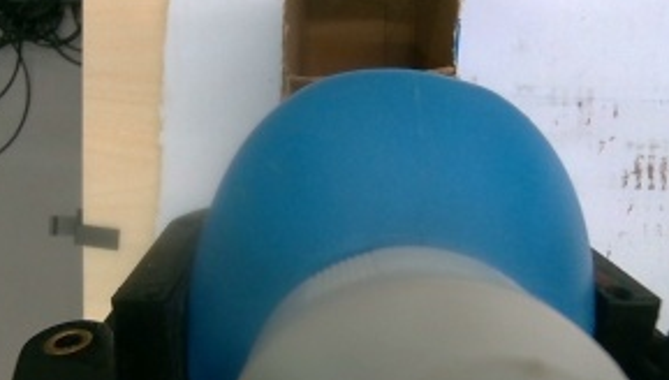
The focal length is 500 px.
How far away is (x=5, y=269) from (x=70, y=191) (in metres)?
0.264

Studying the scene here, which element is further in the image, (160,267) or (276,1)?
(276,1)

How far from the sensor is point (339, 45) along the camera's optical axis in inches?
17.64

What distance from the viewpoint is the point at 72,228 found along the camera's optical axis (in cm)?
50.1

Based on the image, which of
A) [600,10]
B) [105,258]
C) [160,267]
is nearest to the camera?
[160,267]

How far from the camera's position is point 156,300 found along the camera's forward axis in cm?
8.3

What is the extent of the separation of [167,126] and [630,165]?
16.58 inches

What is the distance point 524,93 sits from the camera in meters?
0.456

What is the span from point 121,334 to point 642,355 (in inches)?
3.49

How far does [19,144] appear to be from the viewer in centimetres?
115.5

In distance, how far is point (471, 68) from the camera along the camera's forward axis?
45.5cm

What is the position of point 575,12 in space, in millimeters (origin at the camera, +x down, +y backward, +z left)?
(-153, -450, -208)

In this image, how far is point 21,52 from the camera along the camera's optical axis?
113.6cm

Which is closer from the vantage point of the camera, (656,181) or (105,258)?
(656,181)

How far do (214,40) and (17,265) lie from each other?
102.7cm

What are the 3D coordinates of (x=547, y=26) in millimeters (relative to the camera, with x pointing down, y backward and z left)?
(-142, -451, -185)

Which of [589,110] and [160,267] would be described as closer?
[160,267]

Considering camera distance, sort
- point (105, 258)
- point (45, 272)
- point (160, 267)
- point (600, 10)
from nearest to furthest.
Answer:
point (160, 267) < point (600, 10) < point (105, 258) < point (45, 272)

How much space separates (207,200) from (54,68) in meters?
0.895

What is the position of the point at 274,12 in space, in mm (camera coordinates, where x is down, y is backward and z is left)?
(-159, -456, 55)

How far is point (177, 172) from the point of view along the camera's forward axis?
46.9cm

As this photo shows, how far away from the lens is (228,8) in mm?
458

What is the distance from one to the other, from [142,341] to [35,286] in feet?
4.308
